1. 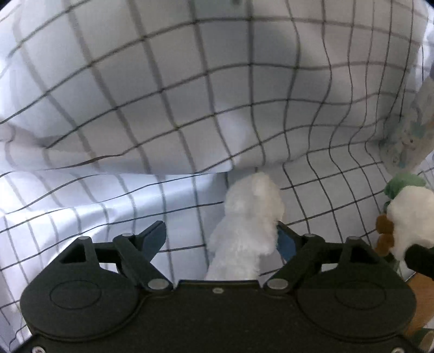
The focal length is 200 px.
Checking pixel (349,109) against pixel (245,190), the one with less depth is pixel (245,190).
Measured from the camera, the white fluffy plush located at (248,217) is 128 millimeters away.
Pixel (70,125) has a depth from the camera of 120 millimeters.
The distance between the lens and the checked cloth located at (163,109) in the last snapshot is 148 millimeters.
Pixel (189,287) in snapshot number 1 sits 58 millimeters from the camera.
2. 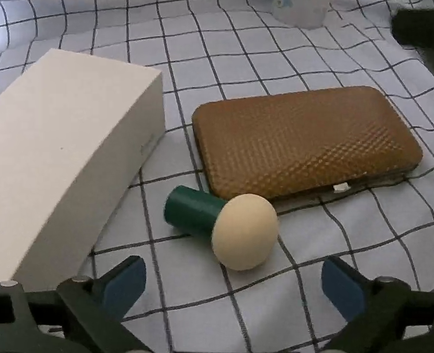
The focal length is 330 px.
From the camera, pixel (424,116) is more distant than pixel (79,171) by 104 millimeters.
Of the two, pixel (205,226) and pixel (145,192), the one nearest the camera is pixel (205,226).
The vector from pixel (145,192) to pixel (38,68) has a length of 109 millimeters.
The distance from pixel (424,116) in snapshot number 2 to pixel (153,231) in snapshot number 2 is 237 millimeters.
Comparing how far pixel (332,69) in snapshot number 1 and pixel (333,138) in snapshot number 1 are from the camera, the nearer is pixel (332,69) in snapshot number 1.
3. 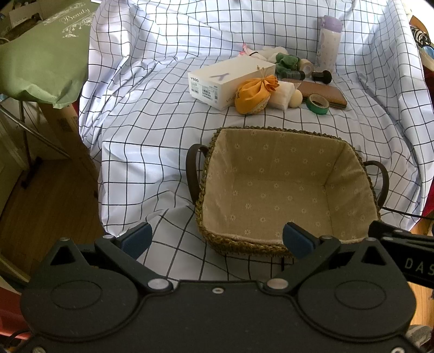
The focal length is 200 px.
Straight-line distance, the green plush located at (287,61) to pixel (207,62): 226 millimeters.
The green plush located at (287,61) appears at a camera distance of 419 millimeters.
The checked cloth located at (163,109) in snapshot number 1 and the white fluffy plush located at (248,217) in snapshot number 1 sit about 103 millimeters from each other.
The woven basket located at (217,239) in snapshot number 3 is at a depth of 197 millimeters.
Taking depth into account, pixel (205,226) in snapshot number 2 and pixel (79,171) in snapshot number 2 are 65 millimeters apart.
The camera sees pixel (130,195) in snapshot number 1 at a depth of 205 millimeters.
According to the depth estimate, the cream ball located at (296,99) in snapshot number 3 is 344 millimeters from the camera.
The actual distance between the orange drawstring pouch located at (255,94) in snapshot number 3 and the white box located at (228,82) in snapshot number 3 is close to 54 millimeters.
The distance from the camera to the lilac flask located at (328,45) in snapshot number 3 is 407 millimeters.
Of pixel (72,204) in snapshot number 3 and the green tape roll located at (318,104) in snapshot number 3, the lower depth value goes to the green tape roll located at (318,104) in snapshot number 3.
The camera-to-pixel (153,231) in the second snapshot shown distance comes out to 179 millimeters.
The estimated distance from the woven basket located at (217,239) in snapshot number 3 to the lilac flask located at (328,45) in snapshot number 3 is 565 millimeters.
